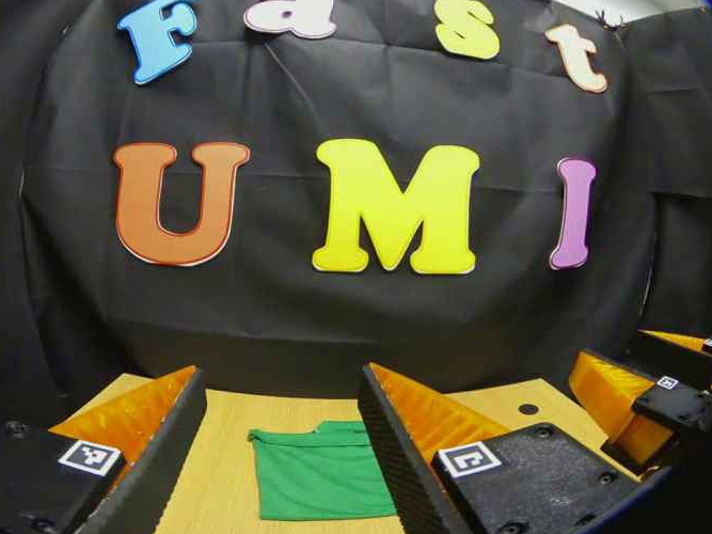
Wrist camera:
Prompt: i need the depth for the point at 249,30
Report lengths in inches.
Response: 22.8 in

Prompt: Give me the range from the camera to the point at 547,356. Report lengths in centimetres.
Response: 74.5 cm

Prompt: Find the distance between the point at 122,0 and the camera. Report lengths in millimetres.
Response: 500 mm

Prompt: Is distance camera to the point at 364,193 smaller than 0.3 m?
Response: No

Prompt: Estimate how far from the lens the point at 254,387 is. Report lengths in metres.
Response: 0.695 m

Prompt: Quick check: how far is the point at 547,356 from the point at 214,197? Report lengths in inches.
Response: 34.7 in

